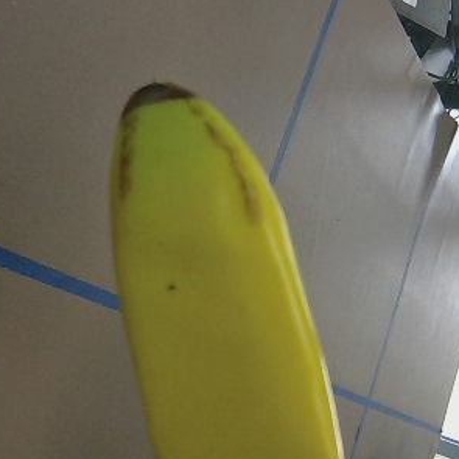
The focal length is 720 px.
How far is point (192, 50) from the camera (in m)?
0.51
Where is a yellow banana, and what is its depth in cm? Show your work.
Location: (223, 341)
Endpoints: (130, 348), (308, 315)
Size in pixels = sqrt((308 - 130)**2 + (348 - 315)**2) = 181 px
True size ~ 3.5 cm
Depth = focal length * true size / size in pixels = 720 * 3.5 / 181 = 13.9 cm
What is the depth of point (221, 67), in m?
0.54
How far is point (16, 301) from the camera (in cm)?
41.8
